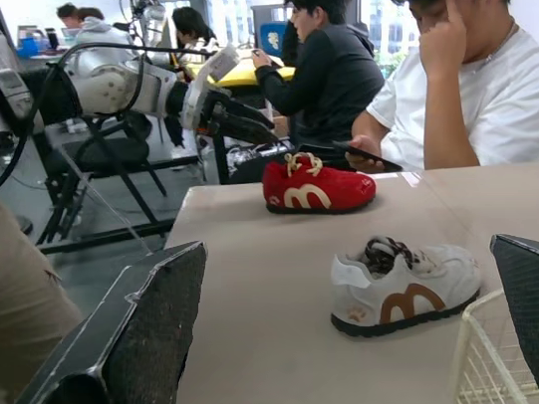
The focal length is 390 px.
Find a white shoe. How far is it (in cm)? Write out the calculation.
Pixel: (402, 287)
Endpoints: (334, 286), (481, 286)
Span in pixels = 481 - 334 = 147 px
Real span ≈ 12.8 cm
Depth = focal length * real span / span in pixels = 390 * 12.8 / 147 = 34.0 cm
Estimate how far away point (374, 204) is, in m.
0.546
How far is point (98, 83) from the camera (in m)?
0.422
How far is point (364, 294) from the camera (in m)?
0.314
